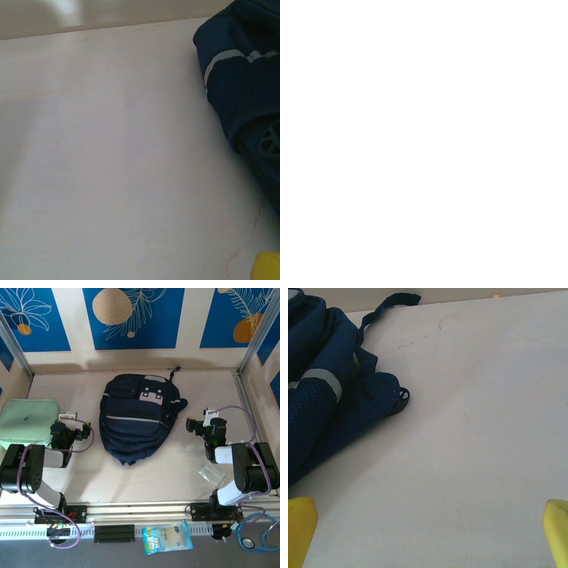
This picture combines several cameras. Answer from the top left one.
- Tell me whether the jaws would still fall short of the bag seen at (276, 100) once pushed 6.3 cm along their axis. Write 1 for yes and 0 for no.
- 1
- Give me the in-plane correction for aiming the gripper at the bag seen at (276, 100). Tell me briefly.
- Shift 10.9 cm to the right and 3.1 cm up.
